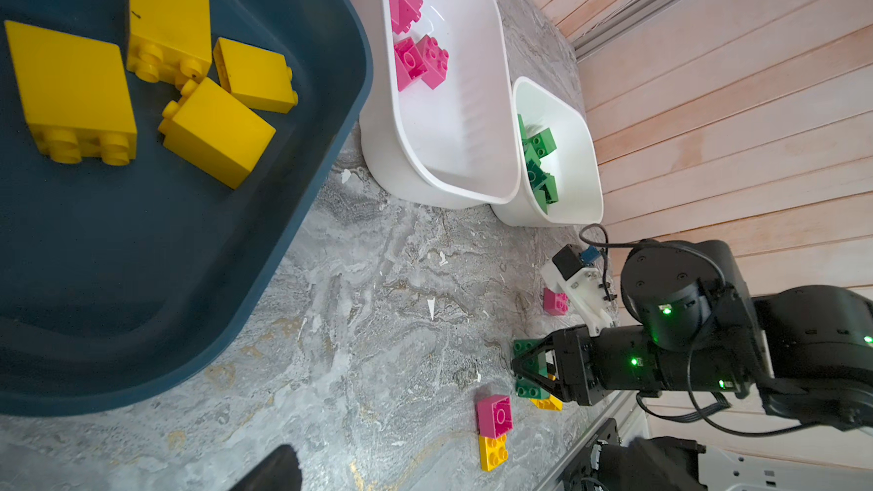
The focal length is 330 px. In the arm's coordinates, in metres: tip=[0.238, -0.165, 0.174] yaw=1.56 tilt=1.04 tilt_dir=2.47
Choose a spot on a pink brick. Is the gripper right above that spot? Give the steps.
Pink brick: at (435, 56)
Where the gripper would land: (262, 416)
Offset right in the image: about 0.102 m
Offset up in the image: about 0.309 m
Image right, in the arm's axes = (cos(yaw), sin(yaw)) = (cos(1.56), sin(1.56)) = (0.011, 1.000)
Image up, in the arm's axes = (-sin(yaw), cos(yaw)) = (-1.000, 0.011)
Move = offset right * image right + offset up * image up = 0.102 * (0.011, 1.000) + 0.309 * (-1.000, 0.011) = (-0.308, 0.105) m
Target = tip + move = (0.238, -0.165) + (-0.308, 0.105) = (-0.070, -0.060) m
Length of the move = sqrt((-0.308)^2 + 0.105^2) = 0.325 m
Lined up (within 0.02 m)? 0.325 >= 0.02, so no
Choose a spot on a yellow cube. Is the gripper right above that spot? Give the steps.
Yellow cube: at (211, 130)
Where the gripper would land: (262, 416)
Offset right in the image: about -0.056 m
Offset up in the image: about 0.138 m
Image right, in the arm's axes = (cos(yaw), sin(yaw)) = (cos(1.56), sin(1.56)) = (0.011, 1.000)
Image up, in the arm's axes = (-sin(yaw), cos(yaw)) = (-1.000, 0.011)
Move = offset right * image right + offset up * image up = -0.056 * (0.011, 1.000) + 0.138 * (-1.000, 0.011) = (-0.139, -0.054) m
Target = tip + move = (0.238, -0.165) + (-0.139, -0.054) = (0.099, -0.219) m
Length of the move = sqrt((-0.139)^2 + (-0.054)^2) = 0.149 m
Lined up (within 0.02 m)? 0.149 >= 0.02, so no
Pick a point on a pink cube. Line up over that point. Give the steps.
Pink cube: at (494, 411)
Where the gripper would land: (262, 416)
Offset right in the image: about 0.209 m
Offset up in the image: about -0.013 m
Image right, in the arm's axes = (cos(yaw), sin(yaw)) = (cos(1.56), sin(1.56)) = (0.011, 1.000)
Image up, in the arm's axes = (-sin(yaw), cos(yaw)) = (-1.000, 0.011)
Move = offset right * image right + offset up * image up = 0.209 * (0.011, 1.000) + (-0.013) * (-1.000, 0.011) = (0.015, 0.209) m
Target = tip + move = (0.238, -0.165) + (0.015, 0.209) = (0.253, 0.044) m
Length of the move = sqrt(0.015^2 + 0.209^2) = 0.210 m
Lined up before the move (within 0.02 m)? 0.210 >= 0.02, so no
